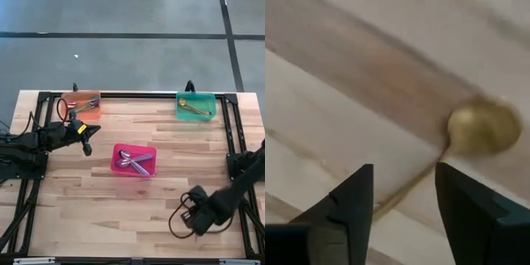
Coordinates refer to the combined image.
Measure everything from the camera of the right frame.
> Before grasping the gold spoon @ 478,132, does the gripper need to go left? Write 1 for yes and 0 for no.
0
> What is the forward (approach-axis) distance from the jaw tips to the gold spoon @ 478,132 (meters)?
That'd be 0.044 meters.
